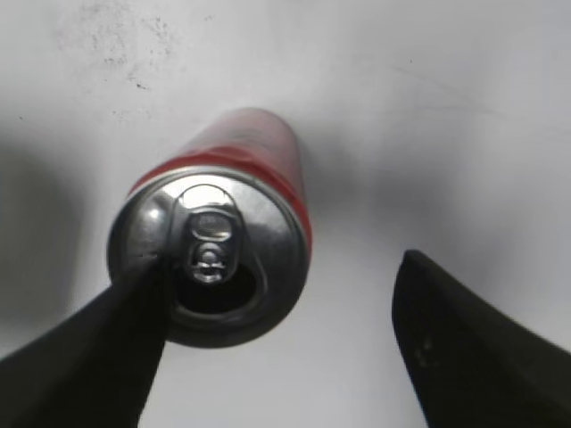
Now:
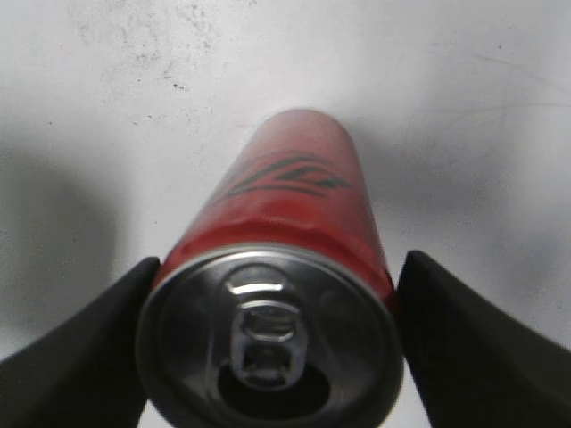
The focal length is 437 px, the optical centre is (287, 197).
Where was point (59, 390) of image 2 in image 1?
on the gripper
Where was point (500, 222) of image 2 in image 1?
[417, 208]
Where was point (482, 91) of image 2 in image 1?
[397, 96]
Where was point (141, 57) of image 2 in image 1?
[109, 60]
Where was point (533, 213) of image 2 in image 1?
[444, 200]
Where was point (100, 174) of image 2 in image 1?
[66, 164]
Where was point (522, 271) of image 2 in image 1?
[437, 251]
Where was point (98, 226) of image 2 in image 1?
[62, 214]
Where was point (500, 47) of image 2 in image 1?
[409, 61]
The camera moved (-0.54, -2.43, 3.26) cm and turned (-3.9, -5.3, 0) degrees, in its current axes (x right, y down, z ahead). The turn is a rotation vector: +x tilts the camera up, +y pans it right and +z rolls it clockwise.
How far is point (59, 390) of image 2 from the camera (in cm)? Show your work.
Match in image 1: it moves with the camera, so can't triangulate
Estimated depth ≈ 6.5 cm
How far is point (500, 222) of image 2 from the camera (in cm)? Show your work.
Match in image 1: (417, 208)
Lens distortion: small
Without the rotation = (417, 208) rotated by (3.9, 5.3, 0) degrees = (462, 178)
Disparity in y = 178 - 222 = -44 px
Pixels from centre = 178 - 197 = -19 px
Depth = (focal length · move down - pixels from centre · move ahead) / disparity = (437 · (-2.43) - (-19) · 3.26) / (-44) = (-1061.91 - (-61.94)) / (-44) = -999.97 / (-44) = 22.7 cm
